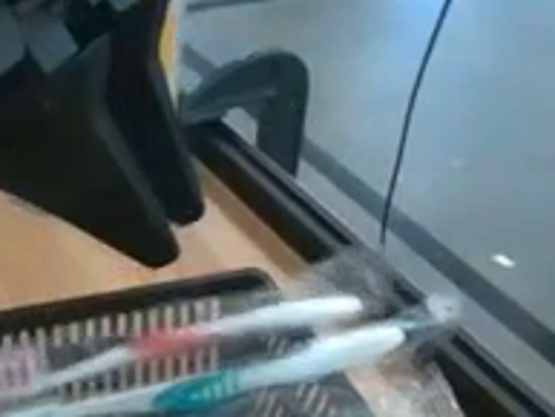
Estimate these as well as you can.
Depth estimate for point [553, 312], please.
about 194.7 centimeters
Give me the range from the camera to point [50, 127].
about 26.1 centimeters
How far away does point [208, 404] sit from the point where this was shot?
about 33.4 centimeters
